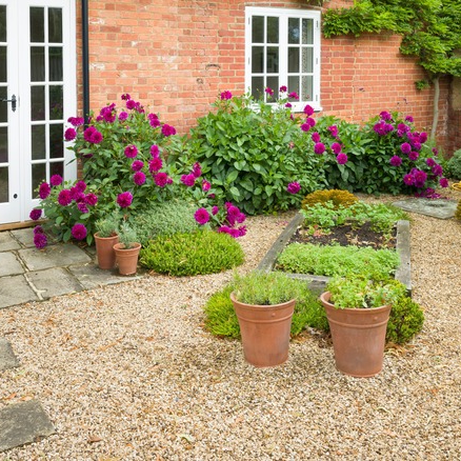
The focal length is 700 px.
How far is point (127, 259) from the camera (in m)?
5.562
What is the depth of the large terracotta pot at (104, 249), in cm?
571.1
